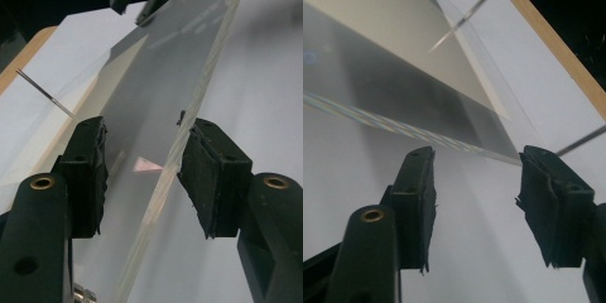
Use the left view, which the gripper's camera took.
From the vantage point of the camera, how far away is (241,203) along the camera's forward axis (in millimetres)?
84

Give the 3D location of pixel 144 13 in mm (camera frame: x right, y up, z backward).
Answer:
(-8, 144, -284)

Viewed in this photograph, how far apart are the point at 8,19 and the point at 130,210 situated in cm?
278.1

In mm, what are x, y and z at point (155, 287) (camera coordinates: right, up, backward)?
(3, -106, -214)

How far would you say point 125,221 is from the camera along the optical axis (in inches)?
10.06

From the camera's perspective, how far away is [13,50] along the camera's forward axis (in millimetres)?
2288

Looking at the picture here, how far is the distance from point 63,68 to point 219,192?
454mm

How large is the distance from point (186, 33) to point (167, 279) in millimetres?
216

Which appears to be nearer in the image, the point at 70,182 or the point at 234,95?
the point at 70,182

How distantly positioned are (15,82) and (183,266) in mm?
453

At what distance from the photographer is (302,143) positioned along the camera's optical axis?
10.19 inches

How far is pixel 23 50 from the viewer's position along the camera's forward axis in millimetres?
614

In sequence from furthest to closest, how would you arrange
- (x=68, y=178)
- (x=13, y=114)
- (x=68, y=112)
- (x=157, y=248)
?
(x=13, y=114) > (x=68, y=112) > (x=157, y=248) > (x=68, y=178)

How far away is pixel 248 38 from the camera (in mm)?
377

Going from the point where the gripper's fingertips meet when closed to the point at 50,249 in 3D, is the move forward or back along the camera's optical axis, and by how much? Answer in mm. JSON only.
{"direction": "back", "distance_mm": 54}

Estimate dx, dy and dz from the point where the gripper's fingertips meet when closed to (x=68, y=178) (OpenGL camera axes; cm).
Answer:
(-1.9, -1.2, 3.0)

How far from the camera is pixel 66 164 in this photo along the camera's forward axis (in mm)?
76

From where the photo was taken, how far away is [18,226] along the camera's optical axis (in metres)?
0.06

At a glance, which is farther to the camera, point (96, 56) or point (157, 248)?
point (96, 56)

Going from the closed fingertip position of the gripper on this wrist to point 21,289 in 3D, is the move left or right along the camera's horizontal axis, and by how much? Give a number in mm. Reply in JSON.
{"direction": "left", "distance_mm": 18}

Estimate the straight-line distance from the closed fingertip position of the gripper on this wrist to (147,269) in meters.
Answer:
0.15

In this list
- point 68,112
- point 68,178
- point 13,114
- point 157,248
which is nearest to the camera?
point 68,178

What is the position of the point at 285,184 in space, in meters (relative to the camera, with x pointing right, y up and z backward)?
(0.036, -0.009, -0.077)

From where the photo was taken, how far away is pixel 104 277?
0.752ft

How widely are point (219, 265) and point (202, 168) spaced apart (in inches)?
5.85

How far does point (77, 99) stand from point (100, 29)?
0.20m

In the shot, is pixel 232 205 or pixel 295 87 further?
pixel 295 87
